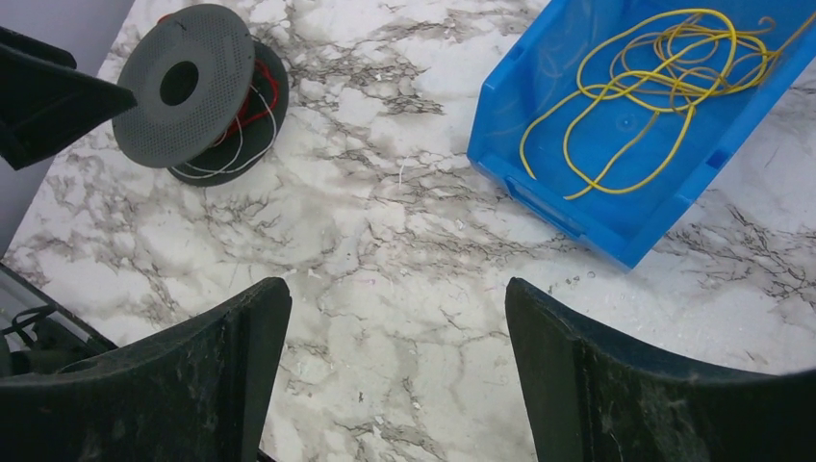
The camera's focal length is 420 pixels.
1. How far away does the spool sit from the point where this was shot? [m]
0.449 meters
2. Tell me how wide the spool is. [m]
0.203 meters
